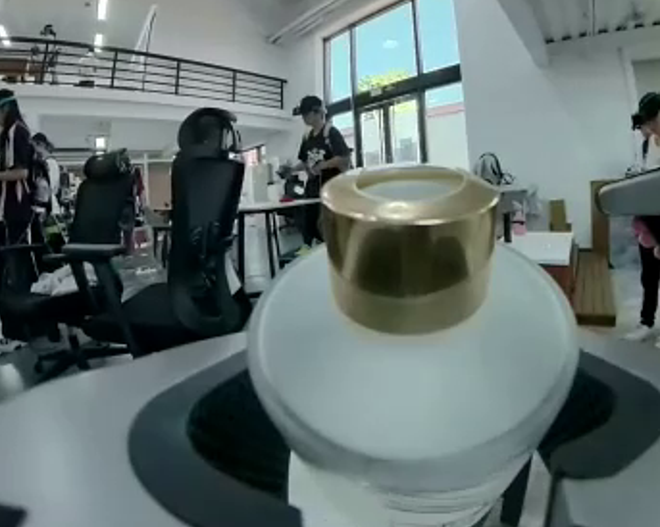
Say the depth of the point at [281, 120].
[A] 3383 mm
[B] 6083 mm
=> B
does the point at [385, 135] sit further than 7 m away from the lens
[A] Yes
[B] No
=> B
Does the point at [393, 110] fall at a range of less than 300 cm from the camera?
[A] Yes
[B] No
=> B
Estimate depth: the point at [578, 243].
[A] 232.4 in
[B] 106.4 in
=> B
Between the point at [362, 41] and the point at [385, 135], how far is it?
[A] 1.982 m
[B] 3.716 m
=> A
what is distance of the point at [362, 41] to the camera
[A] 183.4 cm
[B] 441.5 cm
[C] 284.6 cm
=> B
